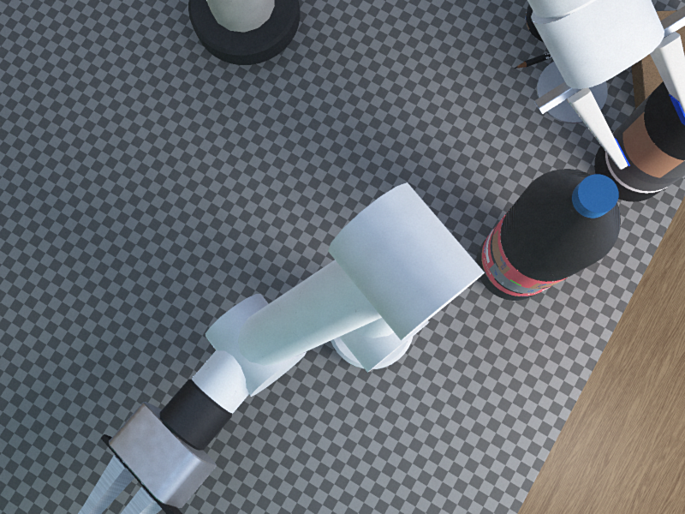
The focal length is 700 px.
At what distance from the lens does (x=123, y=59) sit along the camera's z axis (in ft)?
2.930

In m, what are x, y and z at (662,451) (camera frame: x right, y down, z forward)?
(0.623, 0.380, 1.358)

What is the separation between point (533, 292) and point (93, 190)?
54.0 centimetres

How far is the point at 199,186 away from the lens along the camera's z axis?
85.9 cm

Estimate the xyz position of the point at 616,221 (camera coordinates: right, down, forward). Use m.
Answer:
(0.227, -0.029, 0.577)

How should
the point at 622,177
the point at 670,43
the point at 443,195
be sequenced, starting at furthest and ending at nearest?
the point at 443,195 > the point at 622,177 > the point at 670,43

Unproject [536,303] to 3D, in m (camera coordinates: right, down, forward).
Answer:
(0.228, 0.055, 0.818)

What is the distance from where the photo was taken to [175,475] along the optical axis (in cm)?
68.2

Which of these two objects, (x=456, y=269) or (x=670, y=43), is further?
(x=670, y=43)

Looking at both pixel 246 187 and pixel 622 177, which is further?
pixel 246 187

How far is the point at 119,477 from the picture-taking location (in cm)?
71.6

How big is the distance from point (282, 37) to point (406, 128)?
7.43 inches

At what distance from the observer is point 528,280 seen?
26.77 inches

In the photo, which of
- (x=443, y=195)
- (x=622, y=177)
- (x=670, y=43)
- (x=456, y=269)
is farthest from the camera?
(x=443, y=195)

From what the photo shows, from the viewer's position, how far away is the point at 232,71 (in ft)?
2.902

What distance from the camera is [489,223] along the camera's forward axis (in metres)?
0.837

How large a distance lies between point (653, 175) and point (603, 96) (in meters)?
0.162

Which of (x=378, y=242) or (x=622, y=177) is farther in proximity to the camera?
(x=622, y=177)

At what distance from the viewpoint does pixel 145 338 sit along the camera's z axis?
828 mm

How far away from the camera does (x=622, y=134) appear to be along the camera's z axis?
2.462ft

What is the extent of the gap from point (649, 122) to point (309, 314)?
1.277 ft

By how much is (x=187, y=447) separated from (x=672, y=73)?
545 millimetres

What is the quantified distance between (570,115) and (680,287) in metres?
0.730
